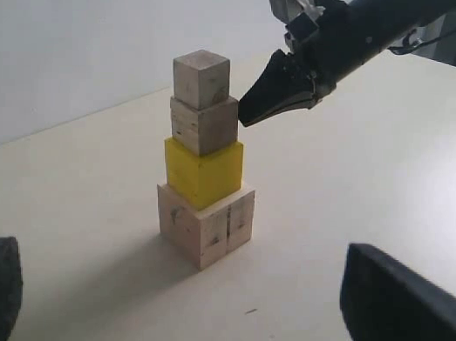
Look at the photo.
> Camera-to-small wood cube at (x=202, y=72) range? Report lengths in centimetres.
~38.3 centimeters
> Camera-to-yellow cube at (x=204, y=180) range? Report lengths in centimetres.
~42.8 centimeters
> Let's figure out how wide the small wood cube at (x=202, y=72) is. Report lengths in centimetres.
~5.3 centimeters
